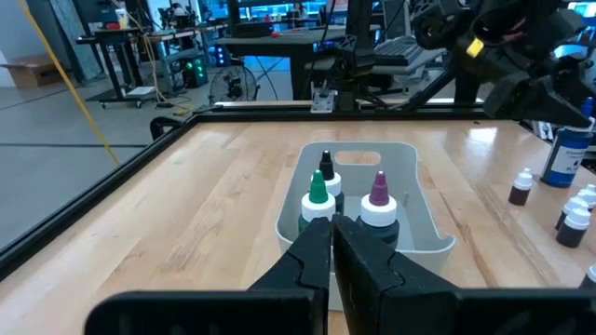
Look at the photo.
how far left or right do the fingers have to go to be in line with the white cap @ (522, 182)
Report lengths in cm. No need to be exact. Answer in a sentence.
The side-to-side move that centers the gripper on the white cap @ (522, 182) is 27 cm right.
Along the gripper's pointing direction, how far is the fingertip plane from the placed bottle @ (377, 219)? Report lengths in cm. No need to be exact. Answer in a sentence.
Ignoring sideways offset, the placed bottle @ (377, 219) is ahead of the fingertips along the tool axis by 11 cm.
If I'm looking through this camera, how far away is the white cap @ (522, 182)? Report lengths in cm. No need to be exact. Answer in a sentence.
The camera sees the white cap @ (522, 182) at a depth of 38 cm.
How far is the placed bottle @ (377, 219) laterally from where the fingertips are? Report lengths in cm. No need to be exact. Answer in a sentence.
The sideways correction needed to align the end effector with the placed bottle @ (377, 219) is 5 cm right.
Which way is the tray @ (398, 163) from the fingertips, left or right, and how far? Report lengths in cm. No need to be exact. Answer in a sentence.
Compared with the fingertips, the tray @ (398, 163) sits off to the side by 11 cm right.
find the forward offset of the tray @ (398, 163) from the fingertips along the gripper's axis
Report lengths in cm. No need to be exact. Answer in a sentence.
The approach depth from the fingertips to the tray @ (398, 163) is about 26 cm.
